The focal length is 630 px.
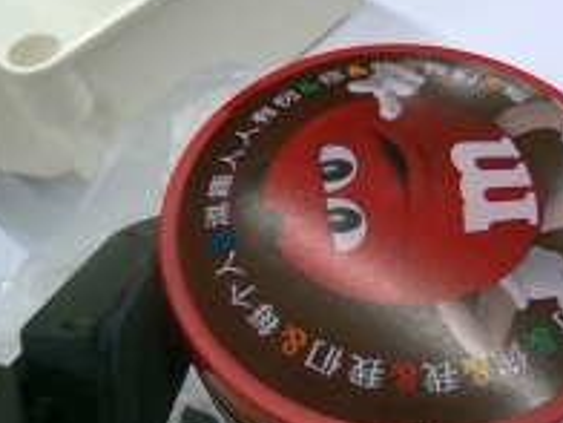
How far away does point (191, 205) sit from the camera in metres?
0.085

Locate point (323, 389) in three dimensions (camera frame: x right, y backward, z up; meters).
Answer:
(0.005, -0.068, -0.020)

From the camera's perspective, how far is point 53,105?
0.672ft

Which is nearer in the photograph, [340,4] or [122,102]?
[122,102]

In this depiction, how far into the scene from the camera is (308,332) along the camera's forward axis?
72 mm

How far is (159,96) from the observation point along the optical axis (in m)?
0.241

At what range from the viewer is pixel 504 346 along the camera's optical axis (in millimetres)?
68

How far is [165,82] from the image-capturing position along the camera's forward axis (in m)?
0.239

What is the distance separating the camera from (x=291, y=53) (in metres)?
0.294

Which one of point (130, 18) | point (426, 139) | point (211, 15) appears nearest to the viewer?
point (426, 139)

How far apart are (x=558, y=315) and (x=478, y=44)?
9.99 inches

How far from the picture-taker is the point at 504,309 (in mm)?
71

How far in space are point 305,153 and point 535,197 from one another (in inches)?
1.25

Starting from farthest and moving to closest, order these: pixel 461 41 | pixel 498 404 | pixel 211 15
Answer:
pixel 461 41 → pixel 211 15 → pixel 498 404

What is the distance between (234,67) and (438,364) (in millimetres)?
213

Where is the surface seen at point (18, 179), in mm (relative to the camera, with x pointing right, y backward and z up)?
(-109, -279, 13)

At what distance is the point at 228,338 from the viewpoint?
2.89 inches

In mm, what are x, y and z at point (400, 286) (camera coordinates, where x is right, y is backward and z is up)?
(15, -74, -9)

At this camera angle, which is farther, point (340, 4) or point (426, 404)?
point (340, 4)

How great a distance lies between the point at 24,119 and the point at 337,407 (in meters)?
0.191

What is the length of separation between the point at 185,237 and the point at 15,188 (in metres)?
0.217

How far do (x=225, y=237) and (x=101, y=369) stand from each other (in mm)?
22
